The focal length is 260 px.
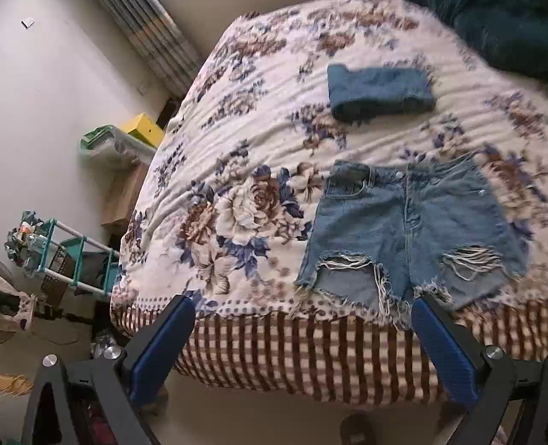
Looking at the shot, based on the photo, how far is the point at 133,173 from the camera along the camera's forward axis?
5.498 feet

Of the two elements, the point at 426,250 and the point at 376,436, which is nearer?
the point at 426,250

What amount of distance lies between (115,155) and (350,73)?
1500 mm

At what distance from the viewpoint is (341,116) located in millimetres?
690

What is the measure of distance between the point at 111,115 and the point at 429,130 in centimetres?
212.2

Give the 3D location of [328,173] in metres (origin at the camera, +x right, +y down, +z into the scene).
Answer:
(0.138, -0.125, 0.651)

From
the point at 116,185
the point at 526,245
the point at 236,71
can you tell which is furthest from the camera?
the point at 116,185

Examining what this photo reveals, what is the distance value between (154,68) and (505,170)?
2.554 metres

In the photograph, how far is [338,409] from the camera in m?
0.806

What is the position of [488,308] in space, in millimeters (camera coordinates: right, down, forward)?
(416, 174, 370)

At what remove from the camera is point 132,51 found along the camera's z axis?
1739 mm

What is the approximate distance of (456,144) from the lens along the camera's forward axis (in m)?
0.536

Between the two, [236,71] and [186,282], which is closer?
[186,282]

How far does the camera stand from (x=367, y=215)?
56.0 centimetres

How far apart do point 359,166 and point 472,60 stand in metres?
0.673

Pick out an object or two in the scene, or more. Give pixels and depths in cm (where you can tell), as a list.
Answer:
- teal rack [62,250]
- dark teal pillow [514,15]
- bed [301,352]: 48.8 cm
- yellow box [145,128]: 168.0 cm
- shorts [408,237]: 50.0 cm

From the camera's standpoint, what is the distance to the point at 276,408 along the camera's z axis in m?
0.901

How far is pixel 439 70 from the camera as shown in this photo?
2.130 feet
